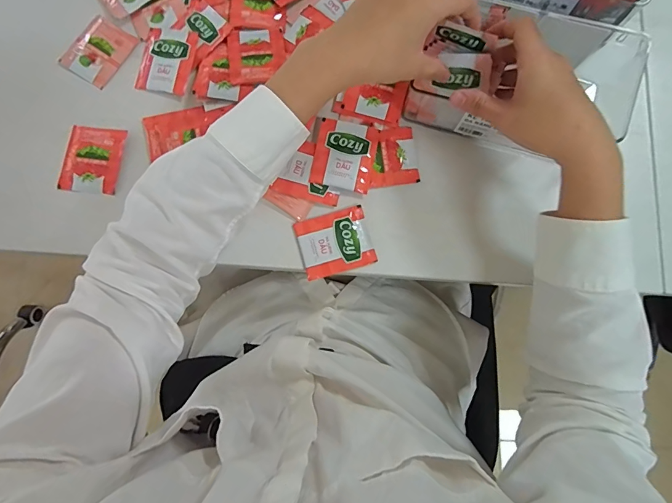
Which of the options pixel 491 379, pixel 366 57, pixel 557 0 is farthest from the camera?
pixel 491 379

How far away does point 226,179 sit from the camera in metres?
0.32

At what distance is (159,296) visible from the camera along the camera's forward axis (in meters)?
0.33

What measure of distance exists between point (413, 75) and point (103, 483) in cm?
37.2

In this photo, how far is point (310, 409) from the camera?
1.183 ft

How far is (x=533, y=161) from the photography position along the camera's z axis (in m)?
0.43

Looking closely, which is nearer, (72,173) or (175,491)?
(175,491)

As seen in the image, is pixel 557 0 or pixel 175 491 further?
pixel 557 0

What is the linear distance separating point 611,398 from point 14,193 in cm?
168.0

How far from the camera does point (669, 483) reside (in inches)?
41.34

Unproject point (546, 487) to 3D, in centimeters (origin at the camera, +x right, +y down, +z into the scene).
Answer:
(14.0, 15.7, 26.8)

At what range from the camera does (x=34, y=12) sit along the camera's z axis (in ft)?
3.44

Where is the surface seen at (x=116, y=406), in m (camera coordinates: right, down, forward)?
(-0.149, 0.105, 0.271)

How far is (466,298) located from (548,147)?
303 millimetres

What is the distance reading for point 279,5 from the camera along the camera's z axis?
45.9 centimetres

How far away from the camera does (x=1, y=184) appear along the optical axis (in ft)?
4.23

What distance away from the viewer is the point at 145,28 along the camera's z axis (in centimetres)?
46.4

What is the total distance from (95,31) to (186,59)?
0.12 metres

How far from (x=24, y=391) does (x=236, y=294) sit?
0.27 metres

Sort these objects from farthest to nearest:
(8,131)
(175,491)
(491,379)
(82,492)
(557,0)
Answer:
(8,131) → (491,379) → (557,0) → (175,491) → (82,492)

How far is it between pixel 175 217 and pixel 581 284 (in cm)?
33.2

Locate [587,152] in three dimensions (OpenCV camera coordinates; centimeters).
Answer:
(19.4, -7.7, 30.2)

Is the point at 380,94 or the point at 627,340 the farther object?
the point at 380,94
